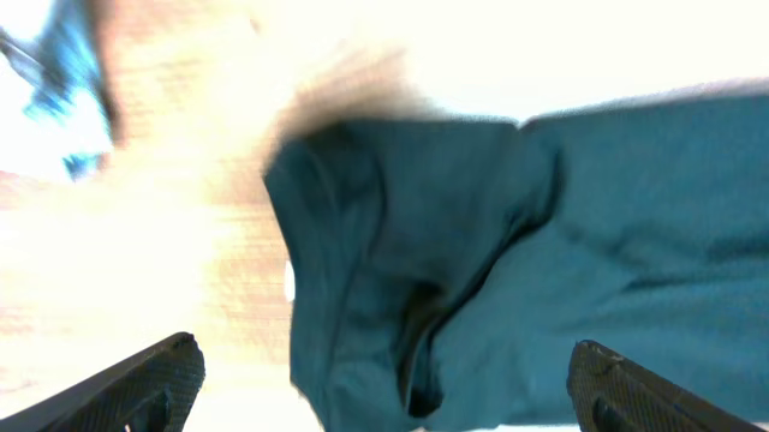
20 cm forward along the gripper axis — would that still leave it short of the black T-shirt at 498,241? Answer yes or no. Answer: No
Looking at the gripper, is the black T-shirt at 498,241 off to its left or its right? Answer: right
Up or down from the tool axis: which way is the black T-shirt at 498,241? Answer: Down
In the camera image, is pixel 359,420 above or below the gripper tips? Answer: Below
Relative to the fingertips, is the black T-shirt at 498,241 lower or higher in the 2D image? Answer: Higher
